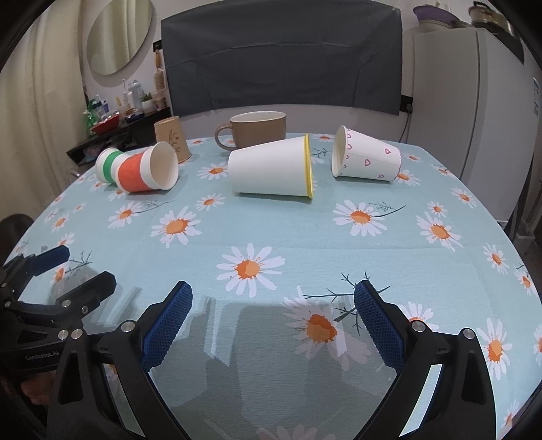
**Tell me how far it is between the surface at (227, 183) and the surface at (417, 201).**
26.4 cm.

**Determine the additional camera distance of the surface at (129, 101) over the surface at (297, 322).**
68.7 cm.

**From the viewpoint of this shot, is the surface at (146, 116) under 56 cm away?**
Nope.

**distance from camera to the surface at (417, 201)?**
22.9 cm.

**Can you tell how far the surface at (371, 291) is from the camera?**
9.2 cm.

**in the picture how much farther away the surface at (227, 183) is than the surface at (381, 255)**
11.2 cm.

